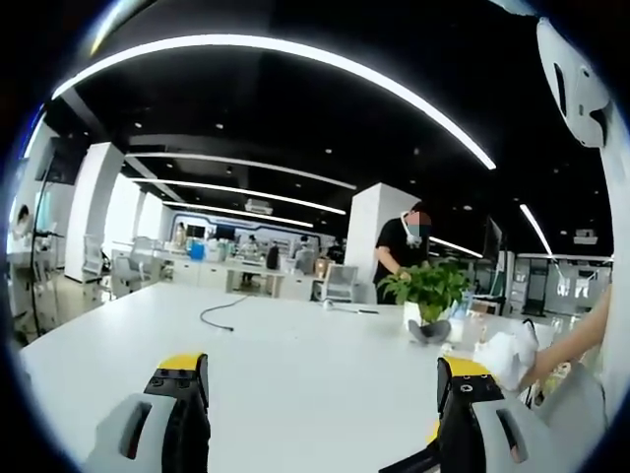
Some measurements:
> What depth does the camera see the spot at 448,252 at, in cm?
439.0
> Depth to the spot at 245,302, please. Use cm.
96.1
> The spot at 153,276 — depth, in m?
1.928
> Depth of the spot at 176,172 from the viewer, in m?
3.485
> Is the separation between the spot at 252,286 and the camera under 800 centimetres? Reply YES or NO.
YES
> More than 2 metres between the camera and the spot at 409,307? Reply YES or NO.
NO
